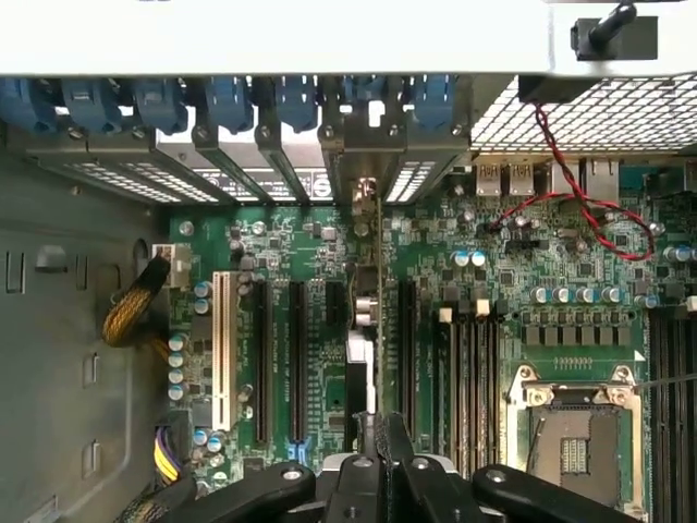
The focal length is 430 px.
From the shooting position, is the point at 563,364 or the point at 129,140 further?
the point at 563,364

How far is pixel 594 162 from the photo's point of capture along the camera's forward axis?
0.707ft

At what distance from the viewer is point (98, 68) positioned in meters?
0.10

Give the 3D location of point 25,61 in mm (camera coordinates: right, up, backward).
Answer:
(-72, 46, -95)

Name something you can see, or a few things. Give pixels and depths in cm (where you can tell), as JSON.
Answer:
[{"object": "CPU socket", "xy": [572, 437], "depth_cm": 24.1}, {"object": "red wire", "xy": [577, 191]}, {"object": "gpu", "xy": [365, 328], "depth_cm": 18.2}]

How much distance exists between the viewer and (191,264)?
0.805 feet

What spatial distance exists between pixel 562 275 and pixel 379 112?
0.545 feet

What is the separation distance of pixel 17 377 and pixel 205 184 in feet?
0.33

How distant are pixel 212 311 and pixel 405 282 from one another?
0.11m

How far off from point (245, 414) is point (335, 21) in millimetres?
212

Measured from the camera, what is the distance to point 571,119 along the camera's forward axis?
164mm

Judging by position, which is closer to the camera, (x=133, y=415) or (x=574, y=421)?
(x=133, y=415)

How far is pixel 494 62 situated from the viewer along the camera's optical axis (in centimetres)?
9.5

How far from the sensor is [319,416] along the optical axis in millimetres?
244

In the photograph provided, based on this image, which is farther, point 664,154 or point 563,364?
point 563,364

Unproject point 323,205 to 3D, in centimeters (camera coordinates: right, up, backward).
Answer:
(-1.4, 3.5, -24.7)

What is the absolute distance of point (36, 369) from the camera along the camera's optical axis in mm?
154

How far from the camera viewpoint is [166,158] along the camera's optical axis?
0.495 feet
